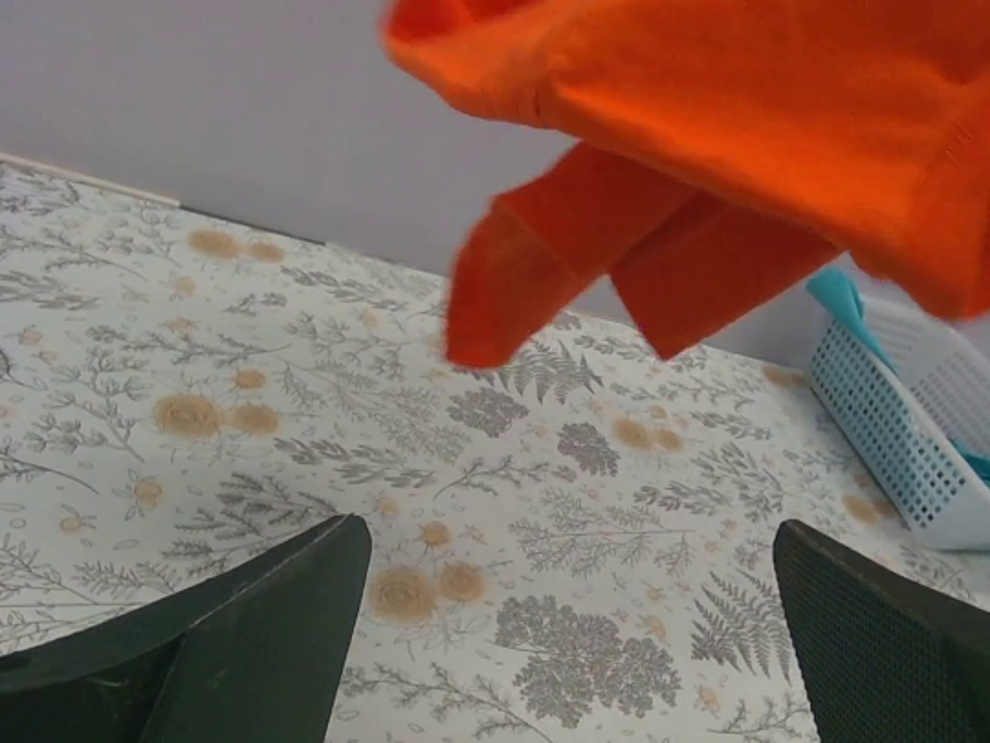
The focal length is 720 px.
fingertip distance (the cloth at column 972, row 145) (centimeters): 14.0
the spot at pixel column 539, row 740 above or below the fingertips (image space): below
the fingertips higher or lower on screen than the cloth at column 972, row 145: lower
